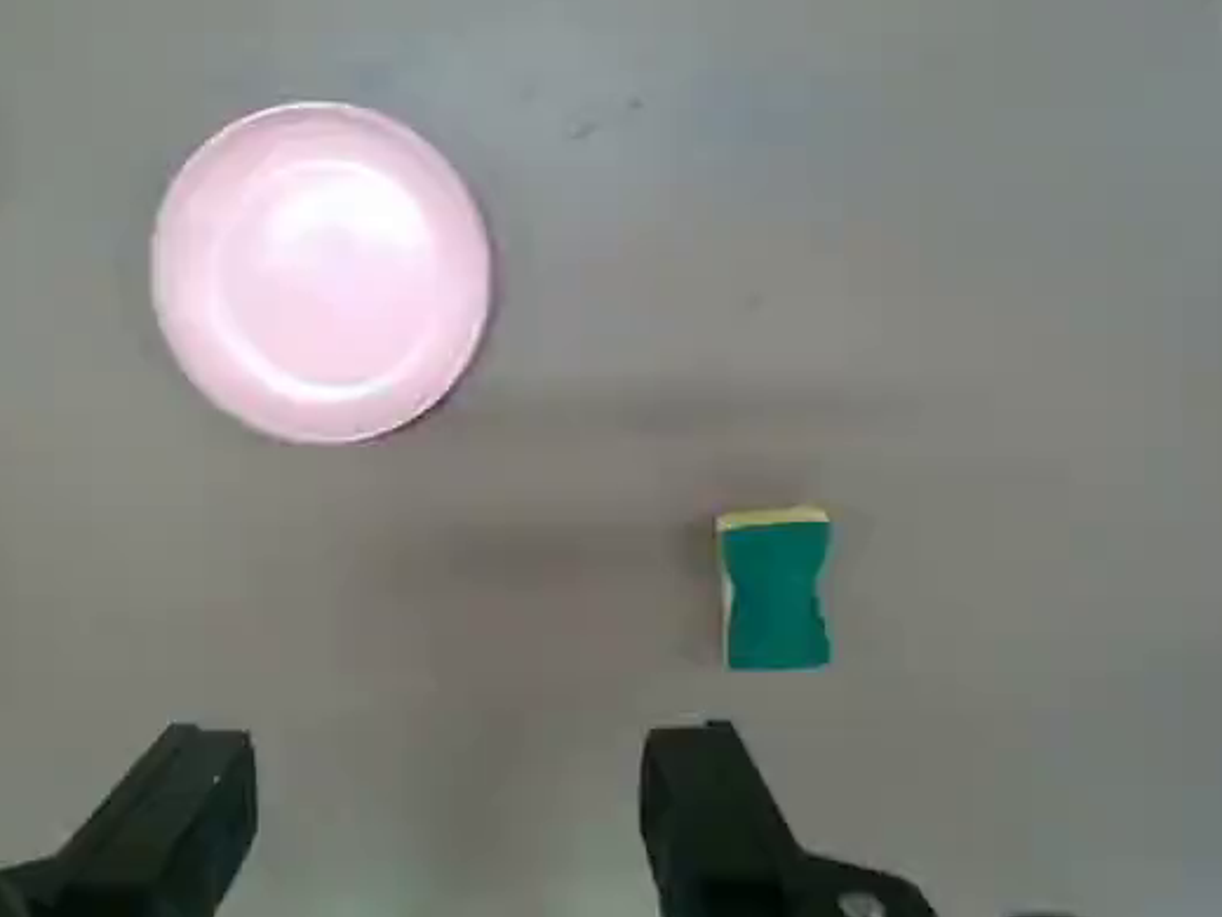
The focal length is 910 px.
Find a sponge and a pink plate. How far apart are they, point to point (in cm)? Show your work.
Sponge: pixel (776, 584), depth ≈ 57.6 cm
Pink plate: pixel (323, 271), depth ≈ 55.8 cm
Difference across the image ≈ 34.4 cm
Depth difference = 57.6 - 55.8 = 1.8 cm
Straight-line distance = sqrt(difference across the image^2 + depth difference^2) = sqrt(34.4^2 + 1.8^2) = 34.4 cm
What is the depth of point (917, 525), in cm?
59.5
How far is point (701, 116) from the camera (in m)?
0.536
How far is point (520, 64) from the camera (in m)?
0.530
